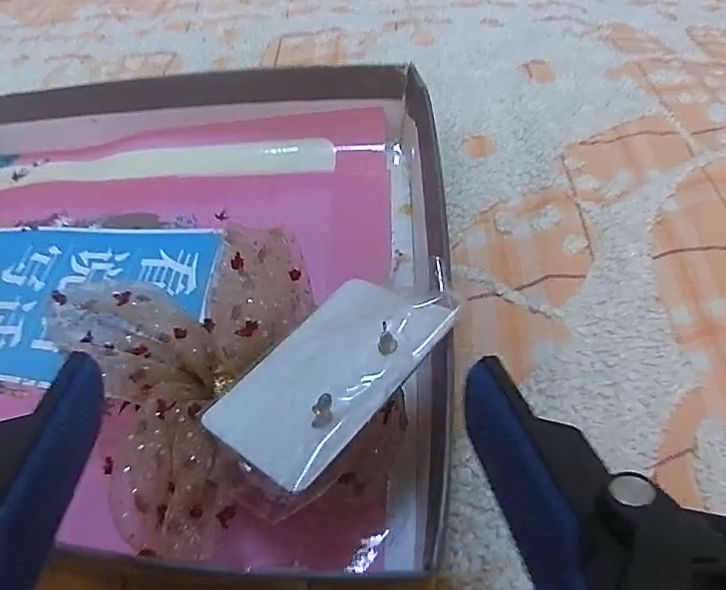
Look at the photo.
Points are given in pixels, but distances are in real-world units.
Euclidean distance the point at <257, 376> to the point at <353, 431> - 0.036 m
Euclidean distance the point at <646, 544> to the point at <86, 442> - 0.090 m
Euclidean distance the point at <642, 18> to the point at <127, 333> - 0.420 m
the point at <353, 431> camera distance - 0.143 m
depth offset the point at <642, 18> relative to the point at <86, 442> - 0.297 m
